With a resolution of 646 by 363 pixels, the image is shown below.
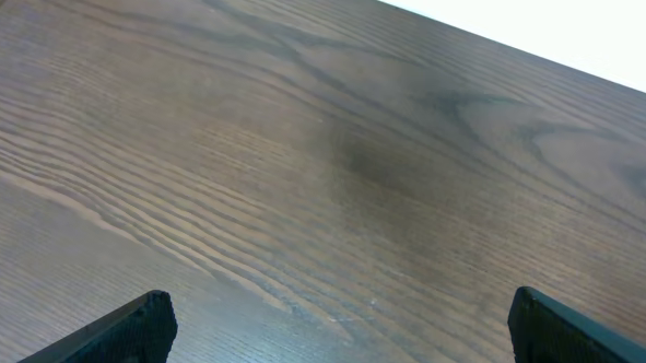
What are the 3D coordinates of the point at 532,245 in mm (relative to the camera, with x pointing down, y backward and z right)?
(60, -322, 196)

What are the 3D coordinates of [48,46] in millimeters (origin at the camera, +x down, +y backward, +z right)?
(-148, -395, -301)

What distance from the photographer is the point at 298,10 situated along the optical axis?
40.3cm

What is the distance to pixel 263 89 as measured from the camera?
1.230 ft

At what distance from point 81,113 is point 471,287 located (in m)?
0.421

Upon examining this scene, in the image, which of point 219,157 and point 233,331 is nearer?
point 233,331

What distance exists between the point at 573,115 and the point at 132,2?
0.501 metres

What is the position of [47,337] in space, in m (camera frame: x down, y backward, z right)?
(0.134, -0.310, -0.237)

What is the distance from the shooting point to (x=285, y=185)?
34.4cm

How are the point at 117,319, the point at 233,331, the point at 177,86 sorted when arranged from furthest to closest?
the point at 177,86 → the point at 233,331 → the point at 117,319

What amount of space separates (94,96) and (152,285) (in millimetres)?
210

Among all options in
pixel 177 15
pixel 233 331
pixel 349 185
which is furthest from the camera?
pixel 177 15

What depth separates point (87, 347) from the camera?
0.067 m

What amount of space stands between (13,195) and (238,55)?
25.8 centimetres

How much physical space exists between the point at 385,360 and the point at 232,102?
286 millimetres

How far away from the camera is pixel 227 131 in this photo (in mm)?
361

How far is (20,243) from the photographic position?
0.334 m

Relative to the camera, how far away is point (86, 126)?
0.367 m

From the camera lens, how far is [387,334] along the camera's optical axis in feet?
0.996

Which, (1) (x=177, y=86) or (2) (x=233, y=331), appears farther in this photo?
(1) (x=177, y=86)

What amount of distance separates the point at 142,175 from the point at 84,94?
0.116m

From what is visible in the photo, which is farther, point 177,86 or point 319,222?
point 177,86

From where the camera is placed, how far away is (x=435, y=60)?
1.250ft
